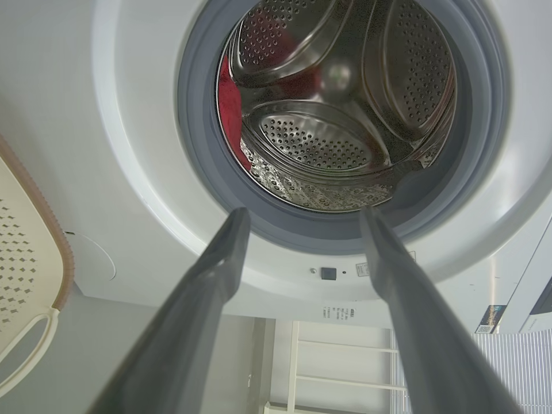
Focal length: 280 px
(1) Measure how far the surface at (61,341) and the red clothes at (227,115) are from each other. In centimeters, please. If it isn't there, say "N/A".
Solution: 50.6
